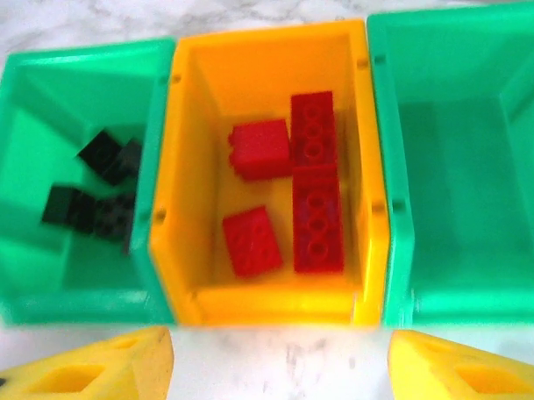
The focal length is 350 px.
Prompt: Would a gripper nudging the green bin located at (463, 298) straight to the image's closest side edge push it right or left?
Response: right

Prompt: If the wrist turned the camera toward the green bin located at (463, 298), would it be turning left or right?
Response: right

